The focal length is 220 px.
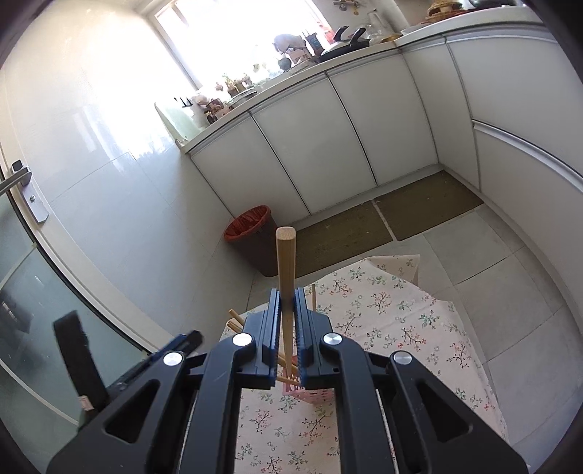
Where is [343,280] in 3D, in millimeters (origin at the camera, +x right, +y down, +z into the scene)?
(135, 97, 534)

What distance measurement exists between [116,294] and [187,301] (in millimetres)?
369

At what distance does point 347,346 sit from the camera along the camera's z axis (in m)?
0.071

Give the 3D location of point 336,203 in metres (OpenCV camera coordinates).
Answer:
(0.268, -0.208, 1.206)

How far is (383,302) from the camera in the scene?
444 mm

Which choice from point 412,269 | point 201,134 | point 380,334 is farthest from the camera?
point 201,134

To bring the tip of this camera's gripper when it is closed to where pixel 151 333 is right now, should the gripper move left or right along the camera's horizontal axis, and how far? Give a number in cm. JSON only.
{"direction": "left", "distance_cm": 34.1}

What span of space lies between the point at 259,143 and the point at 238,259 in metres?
0.602

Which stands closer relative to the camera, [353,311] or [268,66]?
[353,311]

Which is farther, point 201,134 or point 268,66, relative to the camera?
point 268,66

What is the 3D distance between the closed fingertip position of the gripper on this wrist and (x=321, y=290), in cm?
43.1

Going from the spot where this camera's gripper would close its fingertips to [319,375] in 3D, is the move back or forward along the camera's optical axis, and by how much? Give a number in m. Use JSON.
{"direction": "back", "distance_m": 0.066}

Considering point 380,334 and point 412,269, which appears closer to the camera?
point 380,334

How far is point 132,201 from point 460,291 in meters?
1.177

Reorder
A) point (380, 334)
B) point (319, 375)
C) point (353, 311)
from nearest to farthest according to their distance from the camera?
point (319, 375), point (380, 334), point (353, 311)

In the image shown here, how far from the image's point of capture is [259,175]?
112.0 cm

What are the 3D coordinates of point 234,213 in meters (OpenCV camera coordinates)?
(-0.306, -0.161, 1.265)

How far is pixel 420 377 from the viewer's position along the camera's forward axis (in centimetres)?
5.2

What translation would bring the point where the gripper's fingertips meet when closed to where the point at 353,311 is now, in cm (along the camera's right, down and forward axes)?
(14.4, 12.0, 33.5)

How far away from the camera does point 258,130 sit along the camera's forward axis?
0.977 meters

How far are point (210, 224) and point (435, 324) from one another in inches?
39.73

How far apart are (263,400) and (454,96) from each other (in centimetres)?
112.8

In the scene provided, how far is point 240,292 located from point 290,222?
19.37 inches

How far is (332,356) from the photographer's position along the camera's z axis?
2.75 inches

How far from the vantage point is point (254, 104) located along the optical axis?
892mm

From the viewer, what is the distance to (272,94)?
865 mm

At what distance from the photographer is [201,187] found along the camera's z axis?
1.089 metres
